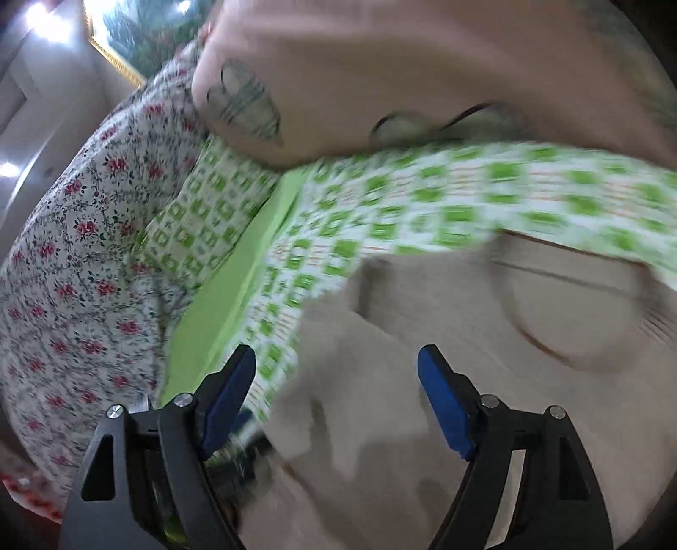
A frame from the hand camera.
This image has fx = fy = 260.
viewer distance to point 329,415	19.4 cm
range point 152,269 to point 329,415	57.4 cm
distance camera to point 367,272	22.9 cm
